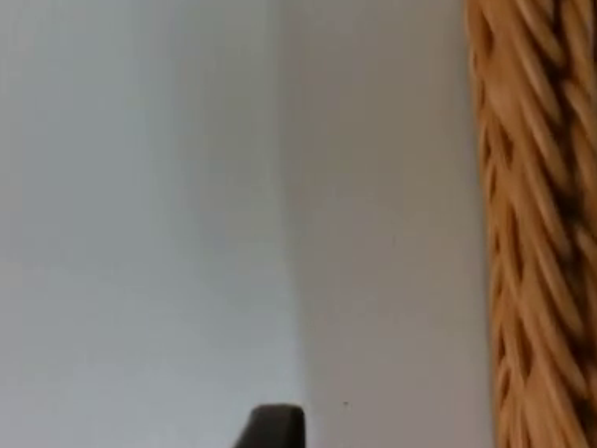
### Answer this for the image: the spot at pixel (434, 428) closer to the camera than the spot at pixel (527, 336)? Return a boolean.
False

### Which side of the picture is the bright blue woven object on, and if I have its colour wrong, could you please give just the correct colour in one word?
Brown

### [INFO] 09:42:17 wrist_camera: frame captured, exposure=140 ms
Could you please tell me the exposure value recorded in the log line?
140 ms

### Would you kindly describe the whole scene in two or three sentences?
Most of the view is a smooth, pale grey surface with soft shadows across it. A brown, woven wicker object, likely the side of a basket, runs down the right side. A blurry black tip, probably part of the gripper, pokes in at the bottom.

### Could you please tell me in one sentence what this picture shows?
It shows a close view of a plain pale surface with a brown woven wicker item along the right edge and a dark tip at the bottom.

### From where the camera stands, is the spot at pixel (77, 161) or the basket near (542, 235) closer?
Closer: the basket near (542, 235)

### I need to know if the spot at pixel (591, 131) is closer than 0.28 meters to the camera. Return a boolean.
True

